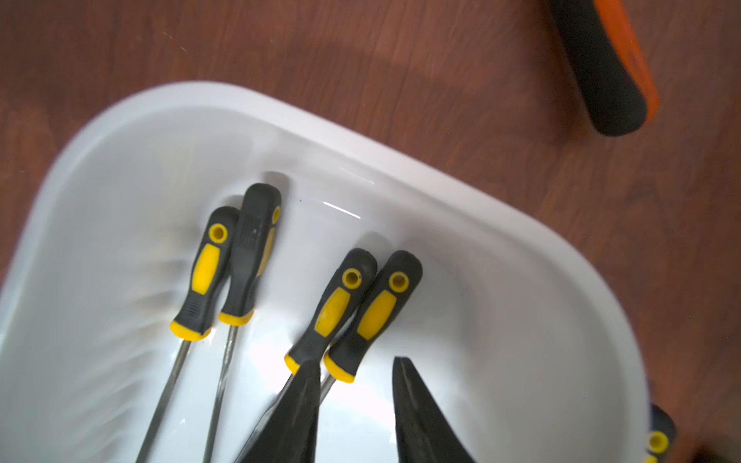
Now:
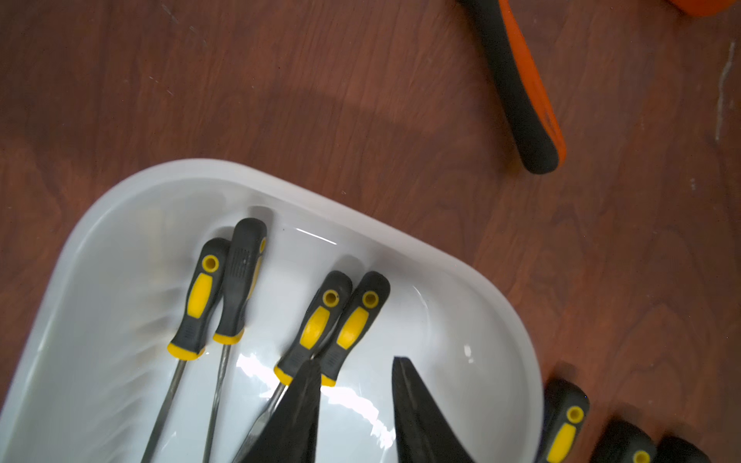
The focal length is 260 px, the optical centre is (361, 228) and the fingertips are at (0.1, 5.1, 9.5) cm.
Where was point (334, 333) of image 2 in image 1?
[354, 320]
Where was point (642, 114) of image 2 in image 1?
out of view
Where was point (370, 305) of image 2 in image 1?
[398, 289]
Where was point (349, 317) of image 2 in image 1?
[372, 302]
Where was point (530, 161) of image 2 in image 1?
[605, 118]
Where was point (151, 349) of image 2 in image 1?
[152, 326]
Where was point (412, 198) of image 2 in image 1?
[450, 167]
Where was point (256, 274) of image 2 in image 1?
[268, 247]
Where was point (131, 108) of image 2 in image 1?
[144, 66]
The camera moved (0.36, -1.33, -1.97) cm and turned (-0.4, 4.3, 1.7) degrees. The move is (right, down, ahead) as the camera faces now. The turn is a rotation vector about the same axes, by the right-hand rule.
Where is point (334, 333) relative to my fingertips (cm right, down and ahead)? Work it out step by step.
Same point in image 1: (354, 320)
Lens distortion: small, but non-square pixels can throw off triangulation
Depth ~ 13.3 cm
Right of the camera ~ -1.4 cm
Down from the camera ~ 5.0 cm
Offset = (right, down, depth) - fingertips = (-1.4, 5.0, 13.3) - (0.1, 5.1, 9.5) = (-1.5, -0.1, 3.8) cm
Between the fingers? no
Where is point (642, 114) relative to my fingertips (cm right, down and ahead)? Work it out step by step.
Same point in image 1: out of view, so can't triangulate
Depth ~ 14.8 cm
Right of the camera ~ 16.1 cm
Down from the camera ~ -6.1 cm
Offset = (right, down, depth) - fingertips = (16.1, -6.1, 14.8) - (0.1, 5.1, 9.5) = (16.0, -11.2, 5.3) cm
Between the fingers? no
